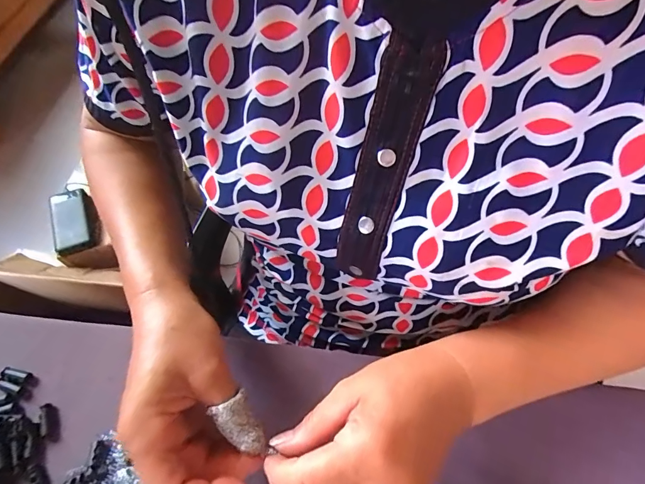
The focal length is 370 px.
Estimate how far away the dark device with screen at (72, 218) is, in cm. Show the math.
Endpoints: (75, 189), (75, 253)
Real size ~ 13.9 cm
Size in pixels = 253 - 189 = 64 px
Depth = focal length * real size / size in pixels = 370 * 13.9 / 64 = 80.4 cm
